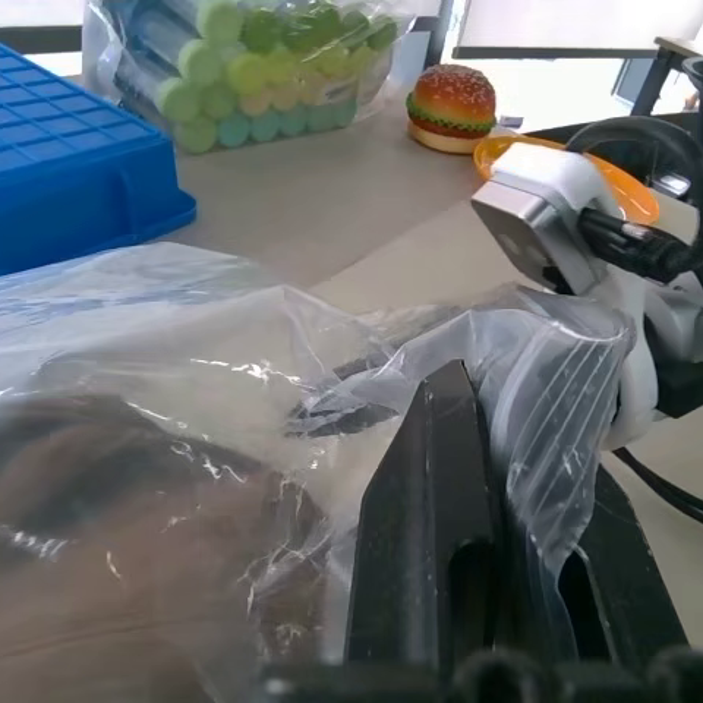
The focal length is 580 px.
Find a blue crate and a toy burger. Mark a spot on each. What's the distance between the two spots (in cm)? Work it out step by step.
Blue crate: at (65, 176), depth ≈ 31.2 cm
Toy burger: at (451, 101), depth ≈ 57.5 cm
Gap in the image plane ≈ 27.2 cm
Depth gap = 57.5 - 31.2 = 26.3 cm
Distance = √(gap in the image plane² + depth gap²) = √(27.2² + 26.3²) = 37.8 cm
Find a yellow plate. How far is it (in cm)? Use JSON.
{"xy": [637, 204], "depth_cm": 55.5}
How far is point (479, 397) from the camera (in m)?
0.080
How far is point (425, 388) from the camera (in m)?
0.083
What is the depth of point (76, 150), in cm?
32.0
